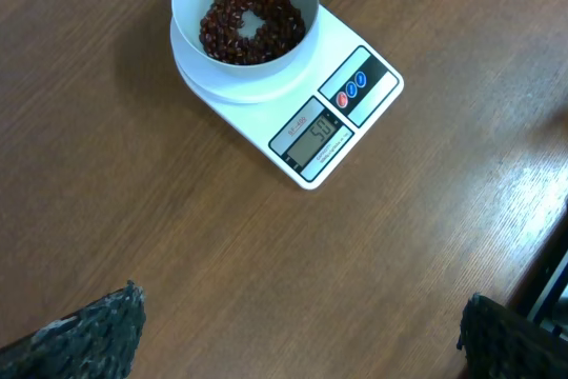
Q1. Left of the end effector or right of it, where's the display? Format: JSON
A1. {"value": "right"}

Q2. fingertips to the scale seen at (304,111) under 200 millimeters? Format: JSON
A2. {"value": false}

Q3. Estimate how much forward motion is left before the fingertips draw level with the display. Use mm. Format: JSON
A3. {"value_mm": 251}

